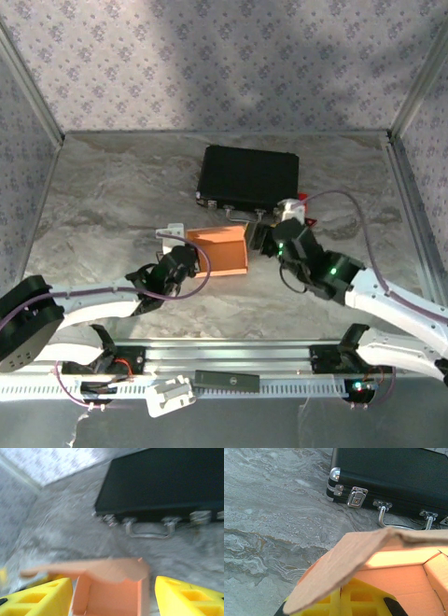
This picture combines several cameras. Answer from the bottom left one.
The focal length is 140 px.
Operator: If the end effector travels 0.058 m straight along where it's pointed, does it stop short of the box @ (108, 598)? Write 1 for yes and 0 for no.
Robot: 1
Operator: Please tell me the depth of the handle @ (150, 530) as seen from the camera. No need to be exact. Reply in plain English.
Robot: The handle @ (150, 530) sits about 0.32 m away.
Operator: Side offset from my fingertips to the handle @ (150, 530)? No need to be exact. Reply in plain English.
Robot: Roughly 0.09 m to the right.
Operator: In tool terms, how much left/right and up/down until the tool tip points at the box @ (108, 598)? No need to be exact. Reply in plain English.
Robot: Go 0.01 m to the left and 0.17 m down.
